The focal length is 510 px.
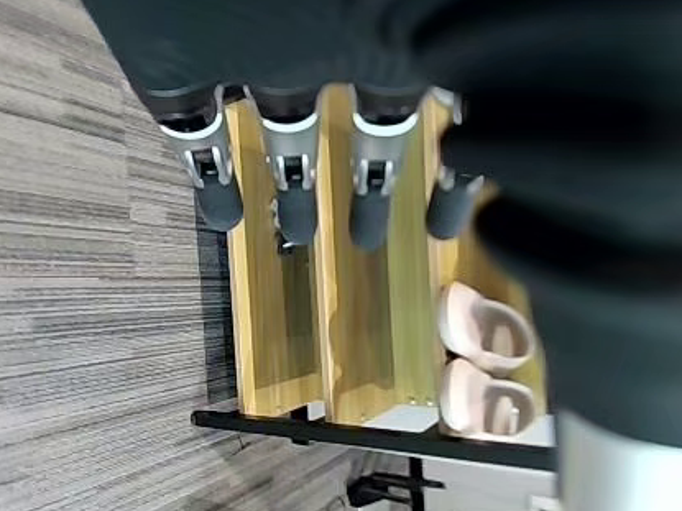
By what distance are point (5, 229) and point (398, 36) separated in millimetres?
697

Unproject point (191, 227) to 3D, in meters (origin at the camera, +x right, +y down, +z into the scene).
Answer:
(-0.250, -0.043, 0.873)

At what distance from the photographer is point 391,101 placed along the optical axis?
0.366ft

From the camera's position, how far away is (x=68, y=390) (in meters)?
0.680

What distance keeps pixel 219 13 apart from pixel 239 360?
795 mm

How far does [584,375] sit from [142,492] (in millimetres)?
838

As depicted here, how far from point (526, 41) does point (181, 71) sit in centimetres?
5.8

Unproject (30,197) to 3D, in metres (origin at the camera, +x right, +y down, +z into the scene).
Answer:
(-0.382, -0.068, 0.665)

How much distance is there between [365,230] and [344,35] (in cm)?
10.1

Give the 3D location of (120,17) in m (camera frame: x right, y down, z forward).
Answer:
(-0.031, -0.033, 0.077)

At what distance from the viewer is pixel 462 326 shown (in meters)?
0.612

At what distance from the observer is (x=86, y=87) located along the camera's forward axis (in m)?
0.739

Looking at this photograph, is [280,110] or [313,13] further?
[280,110]

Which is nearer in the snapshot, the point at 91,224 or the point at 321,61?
the point at 321,61

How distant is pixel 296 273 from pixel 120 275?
29.5cm

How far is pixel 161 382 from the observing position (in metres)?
0.799

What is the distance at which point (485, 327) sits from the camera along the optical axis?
0.693 m

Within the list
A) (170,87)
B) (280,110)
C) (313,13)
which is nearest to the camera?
(313,13)

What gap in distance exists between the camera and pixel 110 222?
75.2 cm

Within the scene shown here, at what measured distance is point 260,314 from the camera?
0.854 m

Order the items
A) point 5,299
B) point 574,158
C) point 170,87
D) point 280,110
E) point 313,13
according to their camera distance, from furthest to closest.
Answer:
point 5,299 → point 280,110 → point 170,87 → point 313,13 → point 574,158

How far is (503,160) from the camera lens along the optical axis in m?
0.059

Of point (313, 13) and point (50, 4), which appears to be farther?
point (50, 4)
